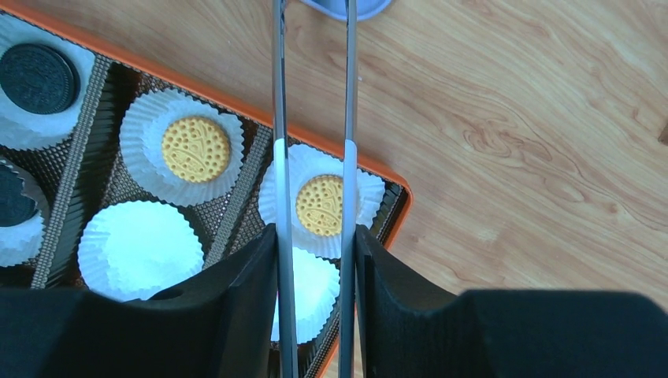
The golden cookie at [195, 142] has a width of 4.9cm.
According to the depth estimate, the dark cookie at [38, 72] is 22.8cm from the camera.
